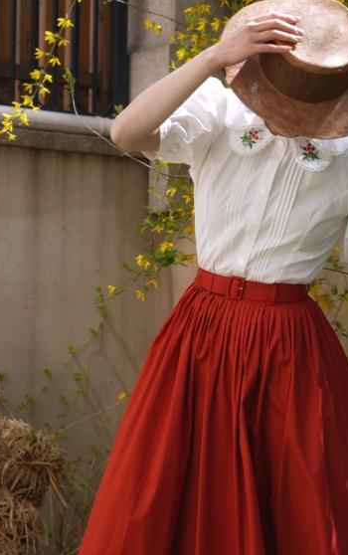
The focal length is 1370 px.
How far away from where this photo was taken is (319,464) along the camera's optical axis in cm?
285

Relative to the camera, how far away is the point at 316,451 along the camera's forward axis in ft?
9.38

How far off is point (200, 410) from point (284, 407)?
18 centimetres

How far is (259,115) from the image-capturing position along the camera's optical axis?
9.54 ft

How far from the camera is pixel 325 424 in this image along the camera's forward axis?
2.90 m

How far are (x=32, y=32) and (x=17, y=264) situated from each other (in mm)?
919

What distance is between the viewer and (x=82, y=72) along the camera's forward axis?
5.51 m

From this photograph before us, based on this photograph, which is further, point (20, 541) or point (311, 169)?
point (20, 541)

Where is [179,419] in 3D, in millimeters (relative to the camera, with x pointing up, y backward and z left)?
(-301, -2908, -11)

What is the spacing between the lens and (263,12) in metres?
2.91

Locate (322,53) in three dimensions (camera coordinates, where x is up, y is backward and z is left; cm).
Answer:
(46, -287, -31)

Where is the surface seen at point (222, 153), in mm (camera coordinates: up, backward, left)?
(266, -2996, -105)

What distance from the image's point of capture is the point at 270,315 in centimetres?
296

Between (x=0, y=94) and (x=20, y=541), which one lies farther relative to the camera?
(x=0, y=94)

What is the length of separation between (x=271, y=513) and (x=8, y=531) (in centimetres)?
139

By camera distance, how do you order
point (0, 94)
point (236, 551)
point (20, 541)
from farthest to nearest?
point (0, 94) → point (20, 541) → point (236, 551)

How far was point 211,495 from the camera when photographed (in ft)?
9.47

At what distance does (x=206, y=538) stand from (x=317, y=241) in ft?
2.27

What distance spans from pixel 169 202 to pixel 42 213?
472 millimetres

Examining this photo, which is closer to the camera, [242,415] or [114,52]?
[242,415]

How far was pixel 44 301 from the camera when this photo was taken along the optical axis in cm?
511

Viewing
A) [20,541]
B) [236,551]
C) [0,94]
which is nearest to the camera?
[236,551]

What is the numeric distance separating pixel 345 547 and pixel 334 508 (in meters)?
0.09
